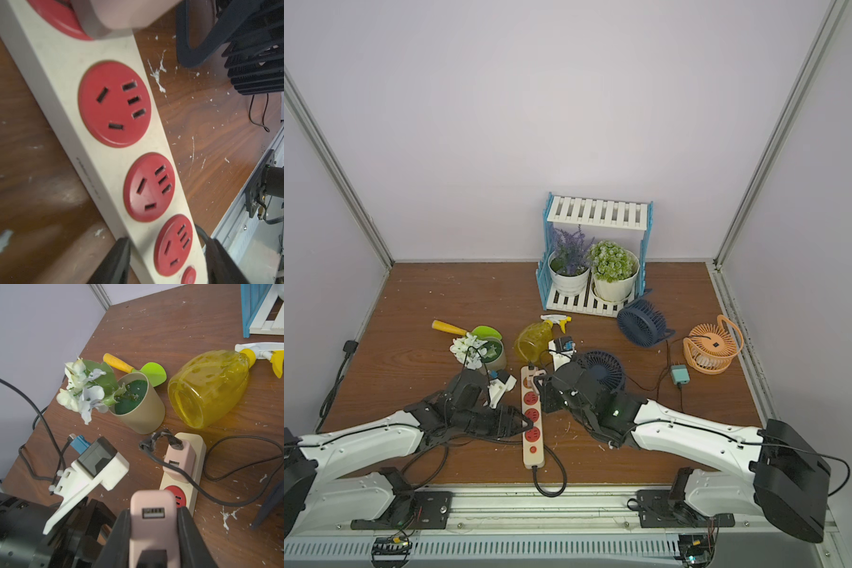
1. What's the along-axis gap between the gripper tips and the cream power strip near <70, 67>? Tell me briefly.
1.2 centimeters or so.
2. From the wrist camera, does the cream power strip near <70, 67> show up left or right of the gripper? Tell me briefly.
From what I can see, left.
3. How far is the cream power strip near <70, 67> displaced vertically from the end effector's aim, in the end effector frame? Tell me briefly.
8.3 centimeters up in the wrist view.
